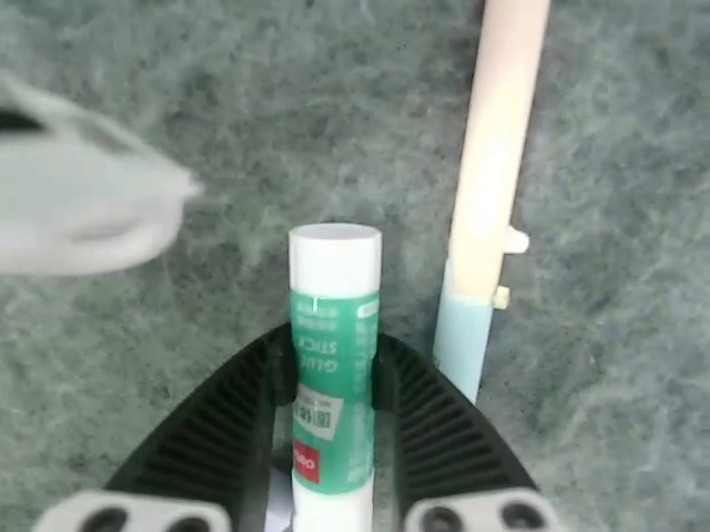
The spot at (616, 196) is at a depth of 118 millimeters.
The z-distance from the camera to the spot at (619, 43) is 110 millimeters.
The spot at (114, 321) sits 124 millimeters from the camera.
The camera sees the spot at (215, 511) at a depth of 74 millimeters.
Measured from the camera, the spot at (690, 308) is 125 millimeters away.
